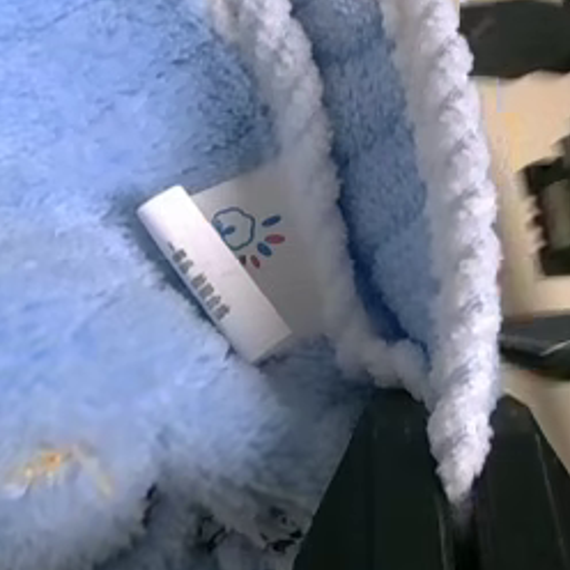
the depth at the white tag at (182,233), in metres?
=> 0.129 metres
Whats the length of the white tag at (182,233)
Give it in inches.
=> 1.1 inches
